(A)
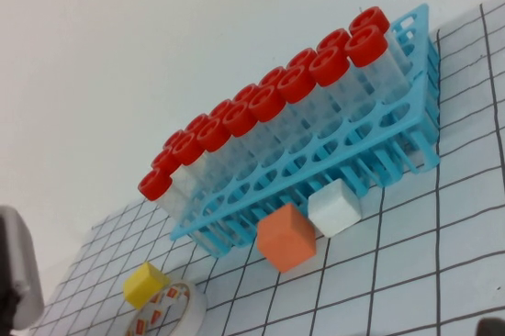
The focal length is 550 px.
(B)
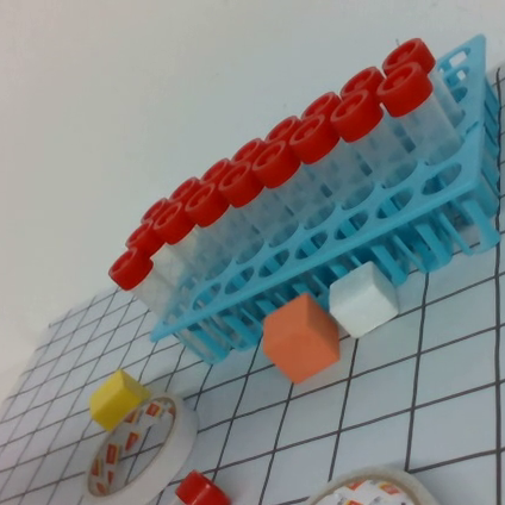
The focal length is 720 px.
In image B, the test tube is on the right.
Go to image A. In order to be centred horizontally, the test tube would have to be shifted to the left.
